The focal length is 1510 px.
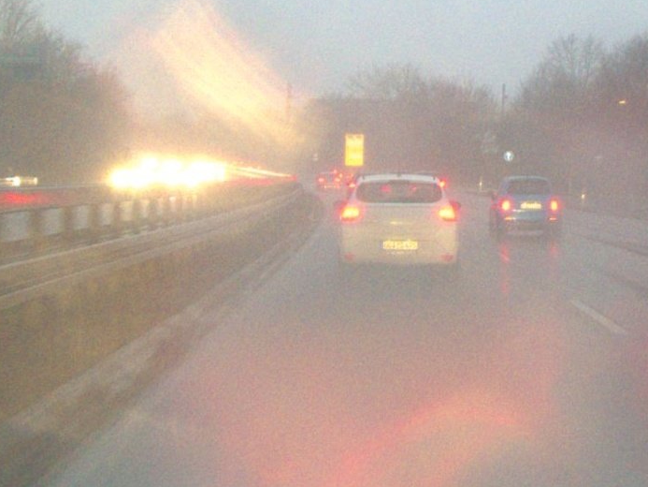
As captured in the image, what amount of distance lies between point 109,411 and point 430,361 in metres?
10.8

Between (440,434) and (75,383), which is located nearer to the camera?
(75,383)

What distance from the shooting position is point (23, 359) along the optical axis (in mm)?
11710

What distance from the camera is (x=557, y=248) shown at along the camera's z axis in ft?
119

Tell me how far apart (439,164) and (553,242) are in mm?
16638

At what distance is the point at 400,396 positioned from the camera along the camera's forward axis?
794 inches

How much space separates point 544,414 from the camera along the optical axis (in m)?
9.74

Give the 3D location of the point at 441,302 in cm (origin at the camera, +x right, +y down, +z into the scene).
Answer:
(157, 76, 2017)

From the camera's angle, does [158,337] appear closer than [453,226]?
Yes

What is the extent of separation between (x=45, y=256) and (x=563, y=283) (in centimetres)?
2388

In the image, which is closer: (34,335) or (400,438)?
(34,335)

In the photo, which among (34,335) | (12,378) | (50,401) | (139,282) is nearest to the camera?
(50,401)

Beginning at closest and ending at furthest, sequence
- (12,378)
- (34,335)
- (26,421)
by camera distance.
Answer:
(26,421)
(12,378)
(34,335)

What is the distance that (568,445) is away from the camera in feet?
28.5

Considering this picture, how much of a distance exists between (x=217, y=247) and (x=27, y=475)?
20028 millimetres

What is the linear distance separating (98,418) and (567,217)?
27.5 meters

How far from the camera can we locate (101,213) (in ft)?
53.4

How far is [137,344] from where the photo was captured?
1311 cm

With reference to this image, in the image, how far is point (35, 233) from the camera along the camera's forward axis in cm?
1358

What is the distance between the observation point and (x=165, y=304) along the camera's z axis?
1676 cm

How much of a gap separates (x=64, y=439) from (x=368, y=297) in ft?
38.6

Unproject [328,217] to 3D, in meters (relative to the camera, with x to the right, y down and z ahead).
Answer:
(0.06, -0.33, 20.16)

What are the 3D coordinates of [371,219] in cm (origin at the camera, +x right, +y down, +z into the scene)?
(64, -30, 2026)
